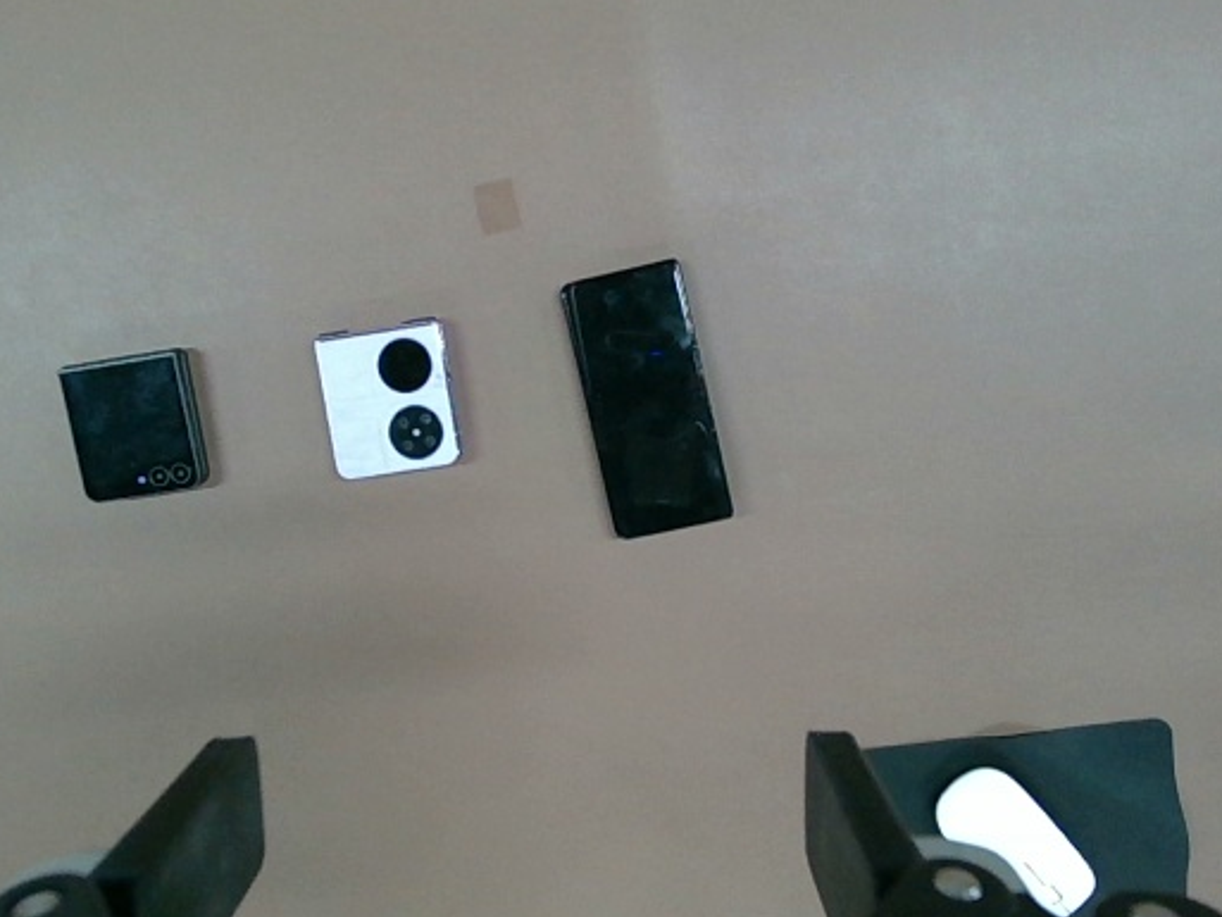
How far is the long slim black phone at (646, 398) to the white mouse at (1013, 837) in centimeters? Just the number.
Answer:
34.2
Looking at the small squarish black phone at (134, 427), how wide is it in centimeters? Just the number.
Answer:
7.7
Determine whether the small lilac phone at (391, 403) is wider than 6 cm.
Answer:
yes
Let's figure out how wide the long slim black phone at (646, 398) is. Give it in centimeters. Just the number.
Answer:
7.1
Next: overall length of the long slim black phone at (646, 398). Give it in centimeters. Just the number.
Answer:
15.5
